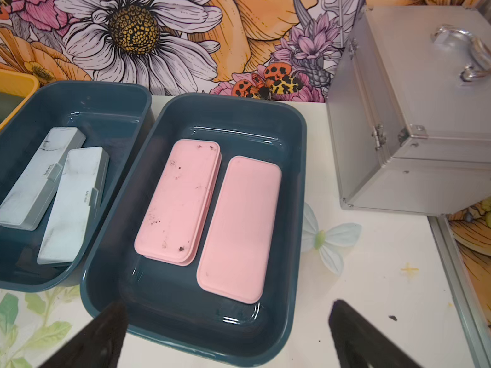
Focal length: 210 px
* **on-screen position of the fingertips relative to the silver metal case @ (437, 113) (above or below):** below
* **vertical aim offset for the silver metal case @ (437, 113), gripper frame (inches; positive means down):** -2.1
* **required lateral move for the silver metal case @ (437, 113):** right
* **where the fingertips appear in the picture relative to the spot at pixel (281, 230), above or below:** below
